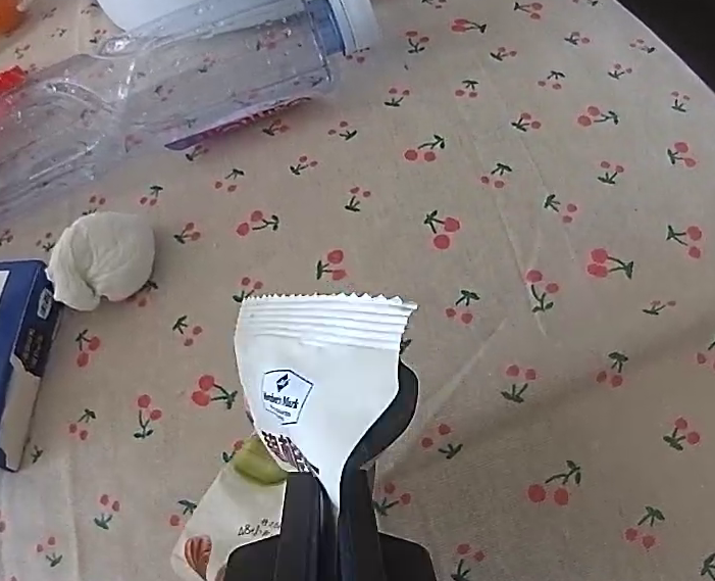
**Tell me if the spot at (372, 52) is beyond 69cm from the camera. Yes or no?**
No.

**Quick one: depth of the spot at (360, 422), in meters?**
Estimated at 0.116m.

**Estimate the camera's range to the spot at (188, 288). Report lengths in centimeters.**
Roughly 25.1cm from the viewpoint.

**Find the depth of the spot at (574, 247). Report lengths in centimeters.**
That's 22.4cm.

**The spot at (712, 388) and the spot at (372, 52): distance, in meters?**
The distance is about 0.219m.

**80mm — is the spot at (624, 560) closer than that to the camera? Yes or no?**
No.

